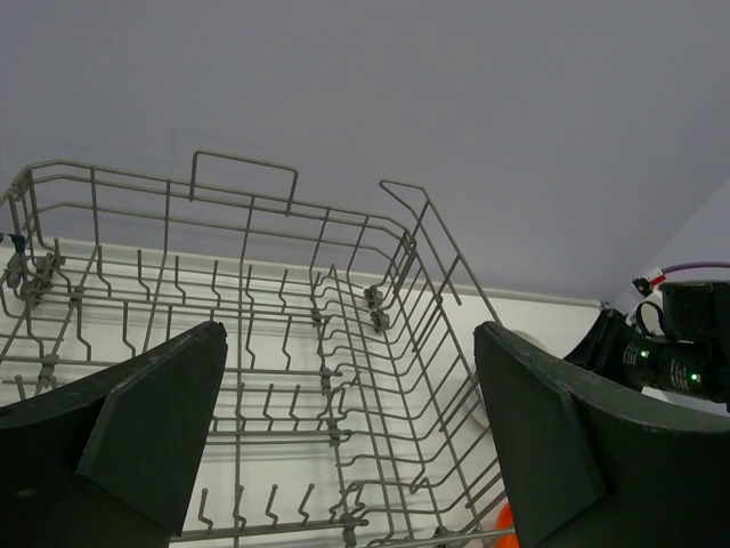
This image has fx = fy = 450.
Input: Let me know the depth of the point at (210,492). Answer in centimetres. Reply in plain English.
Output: The estimated depth of the point at (210,492) from the camera is 44.7 centimetres.
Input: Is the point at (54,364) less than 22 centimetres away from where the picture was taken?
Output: nope
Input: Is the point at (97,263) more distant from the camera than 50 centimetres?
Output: yep
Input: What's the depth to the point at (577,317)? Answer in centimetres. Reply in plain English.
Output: Seen from the camera, the point at (577,317) lies at a depth of 93.7 centimetres.
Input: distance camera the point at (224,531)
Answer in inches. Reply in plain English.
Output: The estimated depth of the point at (224,531) from the camera is 15.9 inches.
